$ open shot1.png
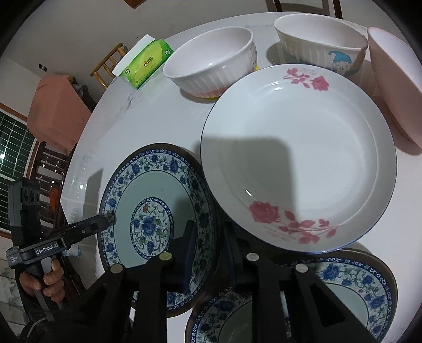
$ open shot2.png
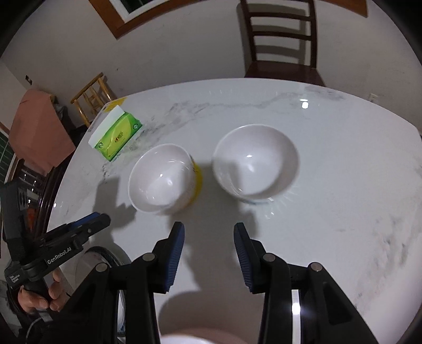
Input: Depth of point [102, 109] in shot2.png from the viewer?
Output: 0.603 m
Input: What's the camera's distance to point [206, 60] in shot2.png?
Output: 0.815 m
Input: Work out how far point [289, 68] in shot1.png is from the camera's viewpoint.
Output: 0.122 m
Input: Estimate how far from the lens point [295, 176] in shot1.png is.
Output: 0.123 m
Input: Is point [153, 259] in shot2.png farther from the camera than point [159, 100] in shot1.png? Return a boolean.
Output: false
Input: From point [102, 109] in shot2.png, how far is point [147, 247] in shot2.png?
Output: 0.708 m
